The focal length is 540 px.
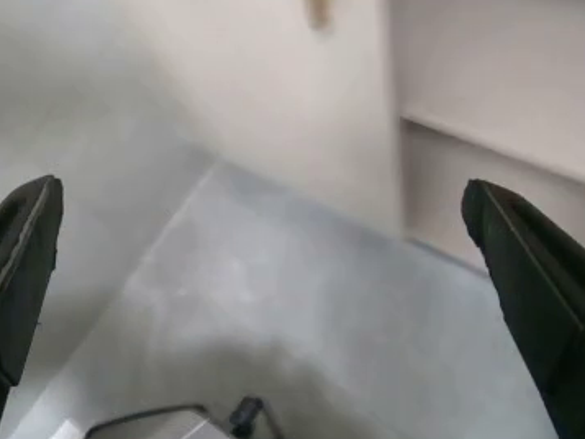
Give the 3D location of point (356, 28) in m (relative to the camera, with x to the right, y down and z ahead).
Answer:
(0.053, -0.160, 0.452)

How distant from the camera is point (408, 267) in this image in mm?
917

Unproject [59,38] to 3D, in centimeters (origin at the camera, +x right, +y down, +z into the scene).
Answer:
(-30.2, -23.7, 66.1)

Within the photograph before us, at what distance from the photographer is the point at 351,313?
906 mm

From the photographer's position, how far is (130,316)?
99.0cm

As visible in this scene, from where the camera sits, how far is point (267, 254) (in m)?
0.980

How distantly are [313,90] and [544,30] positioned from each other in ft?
0.779

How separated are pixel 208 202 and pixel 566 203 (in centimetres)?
60.3

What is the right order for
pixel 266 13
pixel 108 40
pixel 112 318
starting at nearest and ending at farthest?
pixel 266 13
pixel 108 40
pixel 112 318

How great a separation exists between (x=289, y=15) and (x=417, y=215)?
16.10 inches

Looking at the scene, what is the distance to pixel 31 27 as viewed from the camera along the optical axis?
62.0cm

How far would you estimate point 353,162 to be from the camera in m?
0.678

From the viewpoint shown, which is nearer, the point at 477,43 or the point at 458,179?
the point at 477,43

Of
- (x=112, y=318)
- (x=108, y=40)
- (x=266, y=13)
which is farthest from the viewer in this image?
(x=112, y=318)

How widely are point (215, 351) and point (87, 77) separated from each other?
499 mm

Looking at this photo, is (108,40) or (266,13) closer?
(266,13)

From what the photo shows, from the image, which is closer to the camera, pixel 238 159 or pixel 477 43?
pixel 477 43

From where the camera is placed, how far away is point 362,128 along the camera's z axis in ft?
1.946

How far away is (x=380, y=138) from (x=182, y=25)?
0.259 metres

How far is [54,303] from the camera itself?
0.881 m

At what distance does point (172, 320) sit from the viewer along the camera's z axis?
96.7 cm

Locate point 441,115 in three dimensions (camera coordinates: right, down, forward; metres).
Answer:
(0.145, -0.103, 0.546)

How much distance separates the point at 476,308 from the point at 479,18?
1.494 ft
